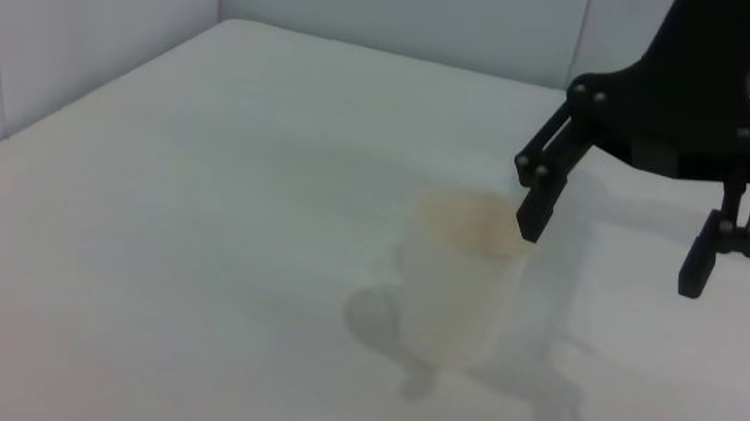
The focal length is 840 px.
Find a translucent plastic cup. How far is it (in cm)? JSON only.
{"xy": [460, 224], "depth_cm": 45.8}
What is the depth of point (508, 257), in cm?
41.9
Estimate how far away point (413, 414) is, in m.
0.40
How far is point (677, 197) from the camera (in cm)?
65.3
